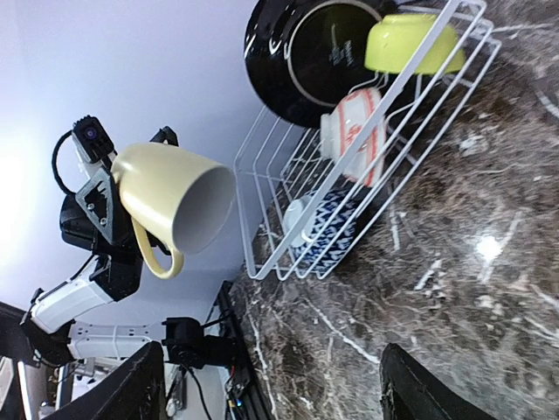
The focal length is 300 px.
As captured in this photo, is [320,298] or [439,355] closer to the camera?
[439,355]

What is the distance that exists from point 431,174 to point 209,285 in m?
0.605

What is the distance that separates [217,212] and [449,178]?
23.7cm

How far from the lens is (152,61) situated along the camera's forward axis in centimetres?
52.0

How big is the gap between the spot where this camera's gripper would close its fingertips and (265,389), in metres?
0.420

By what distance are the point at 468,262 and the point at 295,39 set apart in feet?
0.933

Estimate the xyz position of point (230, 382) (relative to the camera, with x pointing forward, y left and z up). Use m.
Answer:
(0.531, 0.083, -0.345)

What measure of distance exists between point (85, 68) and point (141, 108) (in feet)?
0.502

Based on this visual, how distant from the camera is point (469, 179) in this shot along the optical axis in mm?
252

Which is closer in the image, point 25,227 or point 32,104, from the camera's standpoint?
point 32,104

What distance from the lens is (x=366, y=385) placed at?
281mm

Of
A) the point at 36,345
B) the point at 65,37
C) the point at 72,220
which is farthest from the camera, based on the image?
the point at 65,37

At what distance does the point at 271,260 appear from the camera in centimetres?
32.7

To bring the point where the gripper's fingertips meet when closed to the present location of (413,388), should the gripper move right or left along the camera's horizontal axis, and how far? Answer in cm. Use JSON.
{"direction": "right", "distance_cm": 4.0}

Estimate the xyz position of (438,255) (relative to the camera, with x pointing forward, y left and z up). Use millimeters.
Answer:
(263, -165, -44)

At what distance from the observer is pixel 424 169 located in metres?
0.309

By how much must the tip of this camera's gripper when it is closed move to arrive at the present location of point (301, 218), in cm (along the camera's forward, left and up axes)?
(21.0, -3.0, 4.4)

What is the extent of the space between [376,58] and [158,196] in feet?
0.781

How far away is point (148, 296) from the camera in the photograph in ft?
2.297

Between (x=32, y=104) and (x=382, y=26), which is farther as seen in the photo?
(x=32, y=104)

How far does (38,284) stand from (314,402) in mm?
700

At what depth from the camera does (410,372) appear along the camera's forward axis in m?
0.072

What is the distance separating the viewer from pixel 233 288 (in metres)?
0.684

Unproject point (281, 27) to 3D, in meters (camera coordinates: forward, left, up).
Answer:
(0.282, -0.011, 0.197)

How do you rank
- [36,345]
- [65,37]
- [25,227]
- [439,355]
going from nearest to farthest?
[439,355], [36,345], [65,37], [25,227]

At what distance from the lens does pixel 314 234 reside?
353 millimetres

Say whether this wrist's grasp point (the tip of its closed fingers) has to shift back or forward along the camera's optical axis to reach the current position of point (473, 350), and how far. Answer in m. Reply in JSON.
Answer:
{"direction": "forward", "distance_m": 0.101}
